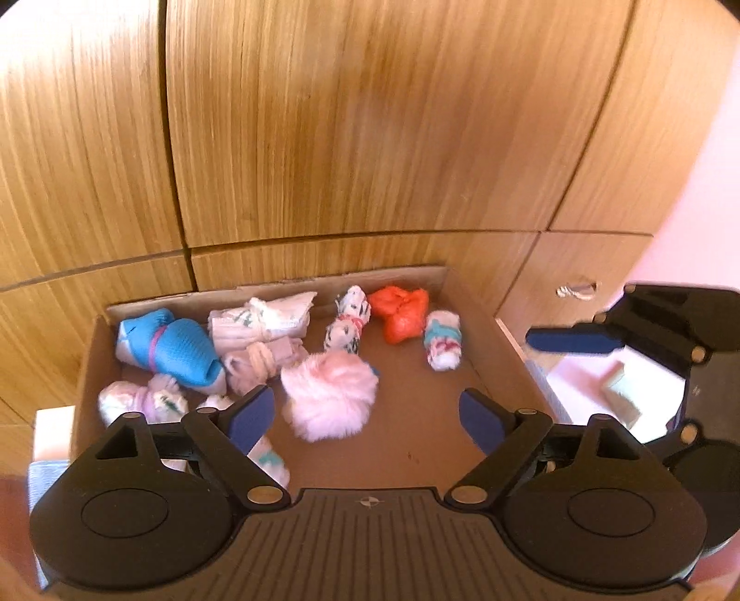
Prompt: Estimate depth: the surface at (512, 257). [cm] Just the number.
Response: 35

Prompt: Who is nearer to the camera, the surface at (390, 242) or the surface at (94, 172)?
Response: surface at (94, 172)

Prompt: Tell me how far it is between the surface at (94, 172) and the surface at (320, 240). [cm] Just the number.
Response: 17

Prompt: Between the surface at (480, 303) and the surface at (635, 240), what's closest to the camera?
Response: surface at (480, 303)

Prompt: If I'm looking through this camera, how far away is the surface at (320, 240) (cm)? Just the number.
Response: 25

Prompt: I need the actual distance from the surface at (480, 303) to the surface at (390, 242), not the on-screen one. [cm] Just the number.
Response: 9

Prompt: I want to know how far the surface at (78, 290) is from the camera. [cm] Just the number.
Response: 20

